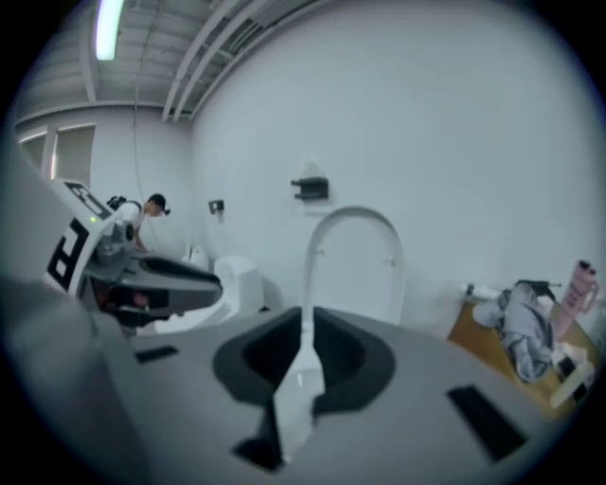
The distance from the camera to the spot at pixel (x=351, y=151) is 60.0 cm.
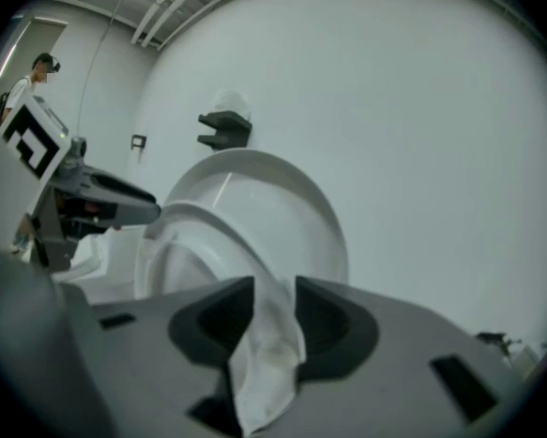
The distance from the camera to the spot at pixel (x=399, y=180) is 25.0 cm.
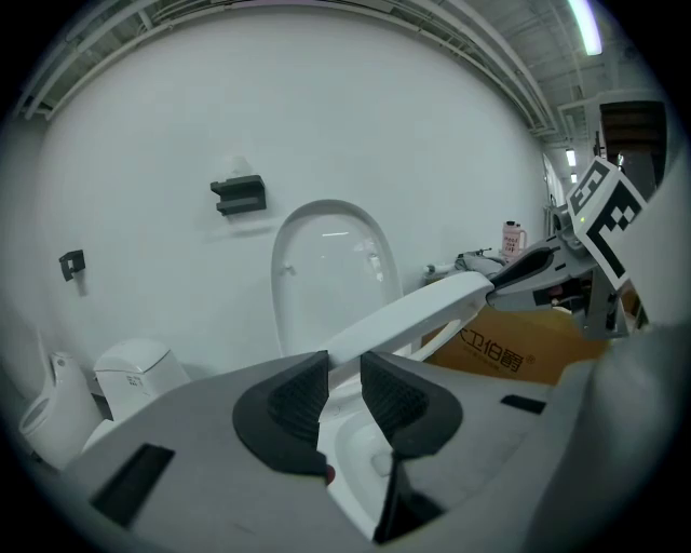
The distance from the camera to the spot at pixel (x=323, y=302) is 45.2 cm.
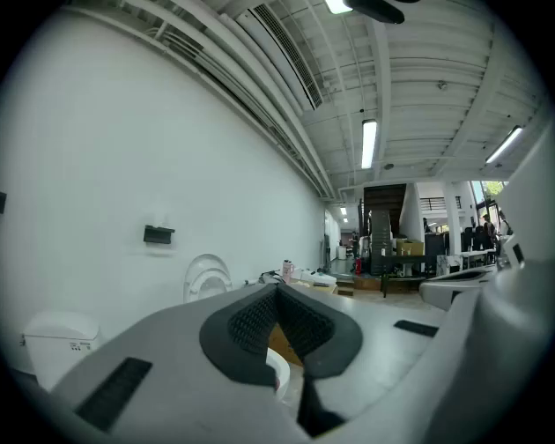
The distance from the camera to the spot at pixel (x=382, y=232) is 276.7 cm.
